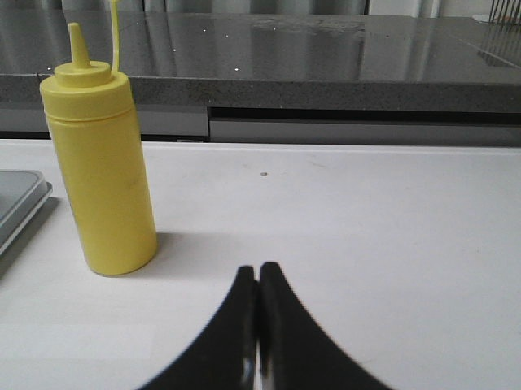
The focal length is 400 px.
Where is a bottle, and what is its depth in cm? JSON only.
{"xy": [98, 162], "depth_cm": 29.3}
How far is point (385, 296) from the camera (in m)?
0.329
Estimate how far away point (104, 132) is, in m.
0.284
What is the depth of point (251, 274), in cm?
10.6
